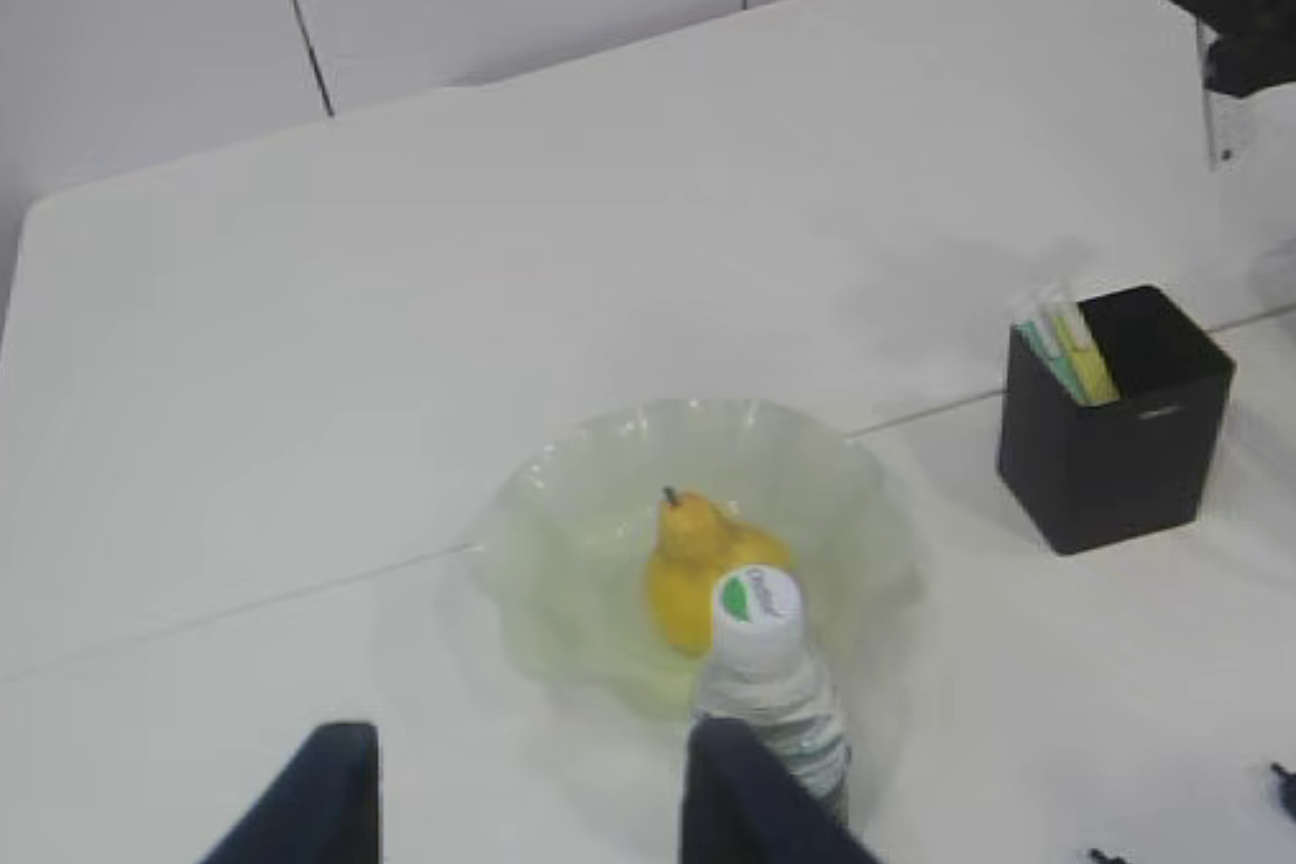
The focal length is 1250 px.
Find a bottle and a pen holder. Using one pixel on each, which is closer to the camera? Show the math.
Bottle: pixel (763, 676), depth ≈ 44.3 cm
Pen holder: pixel (1113, 471), depth ≈ 60.7 cm
Compare the depths: 44.3 < 60.7
Closer: bottle
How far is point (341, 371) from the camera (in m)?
0.891
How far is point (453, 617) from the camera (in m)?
0.701
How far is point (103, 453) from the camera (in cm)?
87.8
